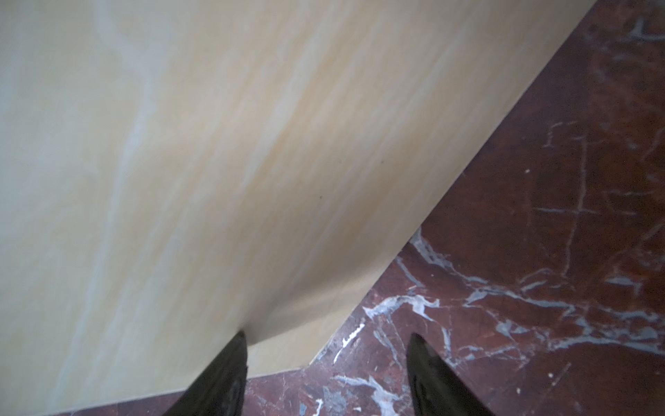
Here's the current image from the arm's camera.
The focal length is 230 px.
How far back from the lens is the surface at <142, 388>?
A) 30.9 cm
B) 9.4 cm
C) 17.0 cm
B) 9.4 cm
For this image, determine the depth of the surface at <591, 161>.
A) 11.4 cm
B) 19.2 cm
A) 11.4 cm
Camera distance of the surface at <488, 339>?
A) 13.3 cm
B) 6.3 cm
A) 13.3 cm
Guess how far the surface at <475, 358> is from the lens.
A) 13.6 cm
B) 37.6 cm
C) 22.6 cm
A) 13.6 cm
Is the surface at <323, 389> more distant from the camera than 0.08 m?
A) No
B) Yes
B) Yes
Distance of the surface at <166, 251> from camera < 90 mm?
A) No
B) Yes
B) Yes
